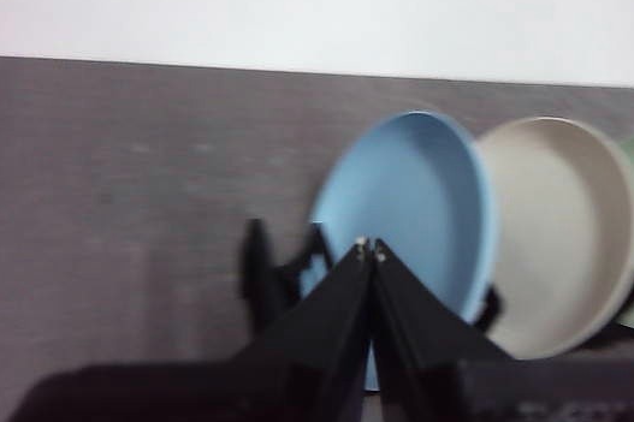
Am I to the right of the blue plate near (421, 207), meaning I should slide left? no
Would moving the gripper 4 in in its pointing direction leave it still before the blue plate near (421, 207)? yes
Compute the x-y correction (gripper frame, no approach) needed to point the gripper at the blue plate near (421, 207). 1.6 in right, 4.7 in down
